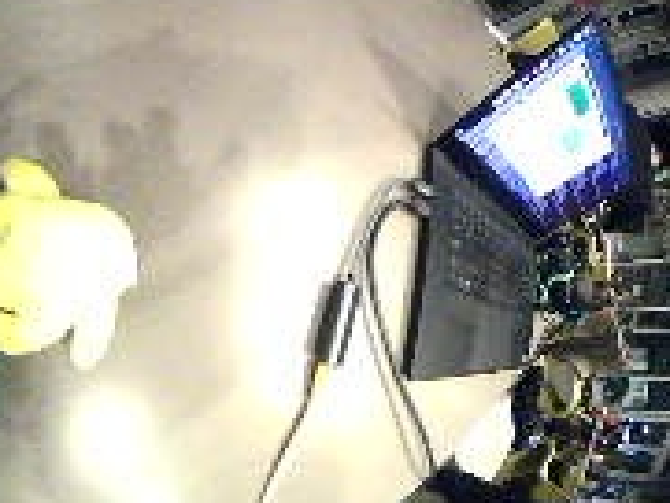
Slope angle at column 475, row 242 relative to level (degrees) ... 1
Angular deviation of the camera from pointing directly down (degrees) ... 36
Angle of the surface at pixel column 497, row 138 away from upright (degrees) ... 21
